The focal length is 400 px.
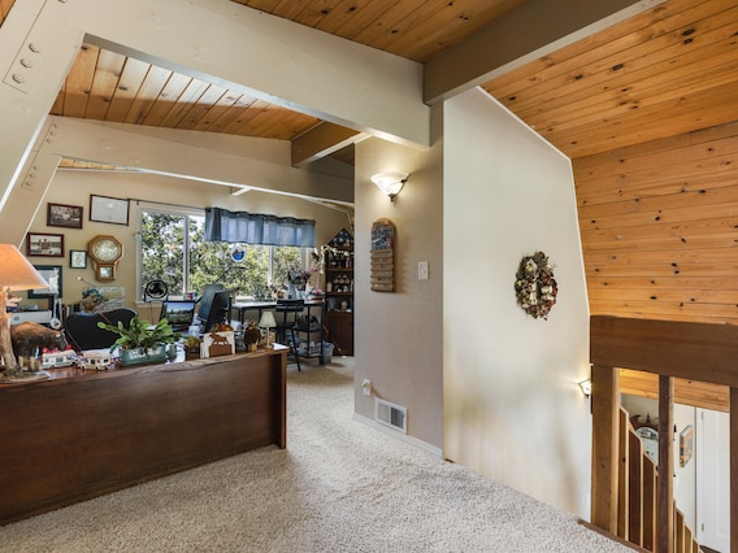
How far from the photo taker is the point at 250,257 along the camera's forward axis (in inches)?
223

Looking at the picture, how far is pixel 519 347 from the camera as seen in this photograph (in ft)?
11.0

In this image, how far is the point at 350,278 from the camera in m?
5.84

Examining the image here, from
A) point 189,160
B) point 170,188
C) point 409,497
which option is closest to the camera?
point 409,497

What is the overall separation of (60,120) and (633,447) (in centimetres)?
475

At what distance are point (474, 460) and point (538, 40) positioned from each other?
8.73 ft

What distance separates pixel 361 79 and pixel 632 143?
2488mm

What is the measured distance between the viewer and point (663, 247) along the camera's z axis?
3623 mm

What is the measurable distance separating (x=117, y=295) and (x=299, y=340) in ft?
8.31

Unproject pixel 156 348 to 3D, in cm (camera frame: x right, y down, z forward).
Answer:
(-123, 42, 230)

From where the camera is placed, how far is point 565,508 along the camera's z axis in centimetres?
399

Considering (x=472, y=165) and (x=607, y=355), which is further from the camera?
(x=472, y=165)

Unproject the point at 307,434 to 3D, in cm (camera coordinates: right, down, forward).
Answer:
(-46, 116, 295)

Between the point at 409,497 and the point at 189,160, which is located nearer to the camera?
the point at 409,497

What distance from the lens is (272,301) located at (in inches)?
218

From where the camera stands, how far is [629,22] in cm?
224

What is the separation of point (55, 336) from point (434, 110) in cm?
263

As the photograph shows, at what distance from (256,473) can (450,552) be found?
1.16 meters

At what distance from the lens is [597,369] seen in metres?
1.78

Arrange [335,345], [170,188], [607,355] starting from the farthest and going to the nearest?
[335,345] → [170,188] → [607,355]

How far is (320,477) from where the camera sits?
7.61ft

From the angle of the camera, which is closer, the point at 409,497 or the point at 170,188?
the point at 409,497

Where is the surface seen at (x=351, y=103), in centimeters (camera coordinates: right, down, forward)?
(-11, -103, 239)
